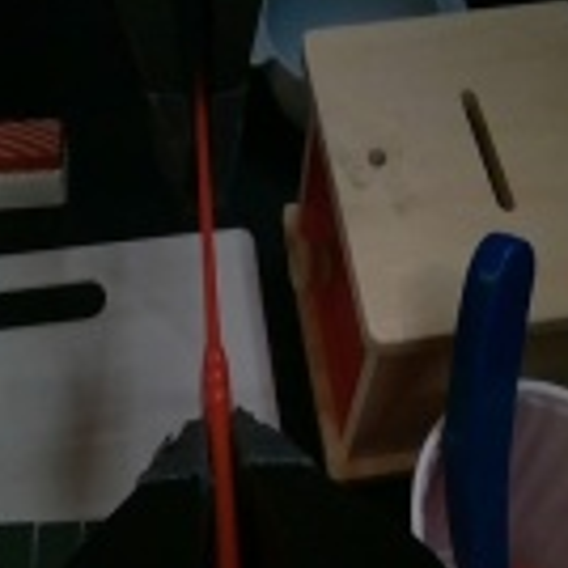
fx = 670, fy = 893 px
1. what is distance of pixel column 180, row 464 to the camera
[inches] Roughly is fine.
4 in
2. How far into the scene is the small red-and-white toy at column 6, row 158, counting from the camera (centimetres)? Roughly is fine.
40 cm
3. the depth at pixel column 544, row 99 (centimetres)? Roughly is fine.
35 cm
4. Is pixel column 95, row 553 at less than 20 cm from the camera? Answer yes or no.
yes
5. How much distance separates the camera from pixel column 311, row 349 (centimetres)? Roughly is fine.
38 cm
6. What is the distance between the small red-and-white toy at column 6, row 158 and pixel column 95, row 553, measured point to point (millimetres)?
357 mm
